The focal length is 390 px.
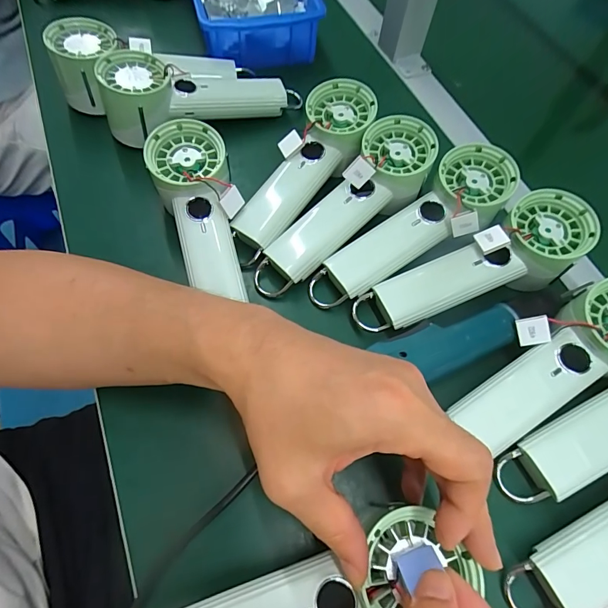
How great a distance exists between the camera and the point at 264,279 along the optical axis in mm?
338

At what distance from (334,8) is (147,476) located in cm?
55.0

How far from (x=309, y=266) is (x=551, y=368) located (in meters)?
0.190

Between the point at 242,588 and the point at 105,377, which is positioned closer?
the point at 242,588

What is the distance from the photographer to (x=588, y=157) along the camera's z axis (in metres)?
1.130

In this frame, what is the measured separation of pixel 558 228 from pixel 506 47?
1.491 feet

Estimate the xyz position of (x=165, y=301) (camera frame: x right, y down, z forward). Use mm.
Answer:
(-81, -2, 224)

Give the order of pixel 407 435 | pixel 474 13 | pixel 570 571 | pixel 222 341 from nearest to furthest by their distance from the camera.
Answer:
pixel 407 435 → pixel 222 341 → pixel 570 571 → pixel 474 13

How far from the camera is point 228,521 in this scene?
252 mm

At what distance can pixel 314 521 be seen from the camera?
180 millimetres

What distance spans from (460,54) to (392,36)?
0.510 ft

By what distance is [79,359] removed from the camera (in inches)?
9.14

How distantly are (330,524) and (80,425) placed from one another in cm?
35.1

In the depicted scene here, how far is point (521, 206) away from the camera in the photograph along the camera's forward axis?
30.6 centimetres

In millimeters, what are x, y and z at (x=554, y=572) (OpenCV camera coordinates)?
(148, 158, 227)

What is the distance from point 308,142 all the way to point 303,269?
121 millimetres

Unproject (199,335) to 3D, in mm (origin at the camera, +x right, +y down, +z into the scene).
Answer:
(-56, 17, 206)

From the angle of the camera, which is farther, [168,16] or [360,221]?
[168,16]

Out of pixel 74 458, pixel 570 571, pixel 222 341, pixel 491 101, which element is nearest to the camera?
pixel 222 341

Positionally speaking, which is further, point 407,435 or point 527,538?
point 527,538

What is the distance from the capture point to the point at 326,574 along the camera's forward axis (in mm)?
207

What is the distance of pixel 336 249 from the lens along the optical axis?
32.0 cm

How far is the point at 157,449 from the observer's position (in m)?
0.270
